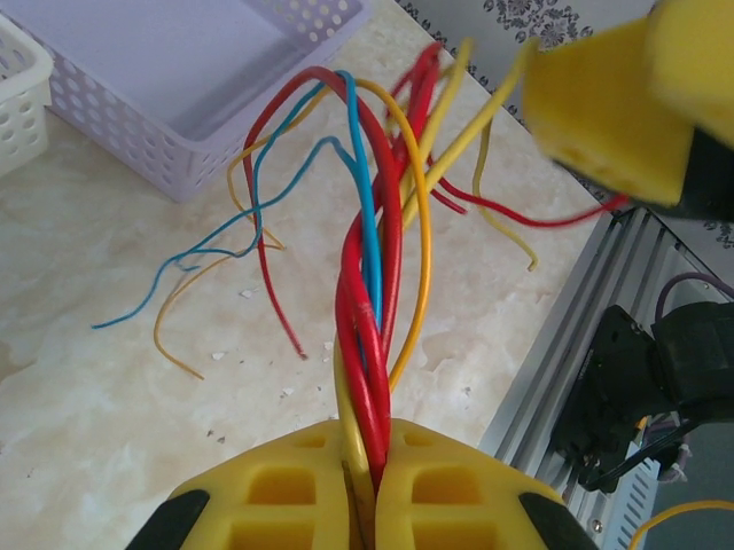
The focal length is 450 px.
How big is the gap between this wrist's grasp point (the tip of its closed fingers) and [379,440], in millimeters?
26

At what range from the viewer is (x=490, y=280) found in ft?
1.459

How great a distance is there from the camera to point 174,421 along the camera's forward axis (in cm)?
28.1

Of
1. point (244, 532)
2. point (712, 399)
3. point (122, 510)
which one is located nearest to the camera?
point (244, 532)

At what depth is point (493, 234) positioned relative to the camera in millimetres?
475

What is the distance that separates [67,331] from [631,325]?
52.6 cm

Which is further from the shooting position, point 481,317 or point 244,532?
point 481,317

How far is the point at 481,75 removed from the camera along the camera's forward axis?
65.4 centimetres

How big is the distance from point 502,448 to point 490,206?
240 mm

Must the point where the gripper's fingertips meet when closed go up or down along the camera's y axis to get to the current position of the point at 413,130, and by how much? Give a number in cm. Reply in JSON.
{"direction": "up", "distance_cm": 6.3}

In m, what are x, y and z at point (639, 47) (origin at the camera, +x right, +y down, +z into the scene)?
(0.074, -0.061, 0.118)

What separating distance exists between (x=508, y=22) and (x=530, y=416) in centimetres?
50.4

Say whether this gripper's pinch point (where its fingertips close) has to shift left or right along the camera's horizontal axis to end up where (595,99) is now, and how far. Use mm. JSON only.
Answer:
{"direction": "right", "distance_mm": 63}

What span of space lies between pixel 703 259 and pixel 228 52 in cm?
66.4

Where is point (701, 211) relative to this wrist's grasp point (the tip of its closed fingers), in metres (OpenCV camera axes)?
(0.104, -0.055, 0.043)

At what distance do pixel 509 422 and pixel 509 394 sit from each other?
0.024 meters

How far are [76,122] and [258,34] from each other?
0.211 m

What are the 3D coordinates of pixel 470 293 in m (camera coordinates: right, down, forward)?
(0.105, 0.014, 0.427)

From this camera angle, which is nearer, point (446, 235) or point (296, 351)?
point (296, 351)

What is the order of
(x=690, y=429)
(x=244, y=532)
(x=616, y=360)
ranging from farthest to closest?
1. (x=616, y=360)
2. (x=690, y=429)
3. (x=244, y=532)

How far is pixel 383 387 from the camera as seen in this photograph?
0.070 m

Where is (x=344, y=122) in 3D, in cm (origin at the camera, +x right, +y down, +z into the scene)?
(-1.5, -15.8, 45.3)

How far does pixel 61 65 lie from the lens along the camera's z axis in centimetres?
27.3

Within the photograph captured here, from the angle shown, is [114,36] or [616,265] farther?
[616,265]

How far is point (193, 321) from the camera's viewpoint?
31.1cm

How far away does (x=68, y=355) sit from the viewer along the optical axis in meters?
0.272

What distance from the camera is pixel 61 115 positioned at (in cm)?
32.4
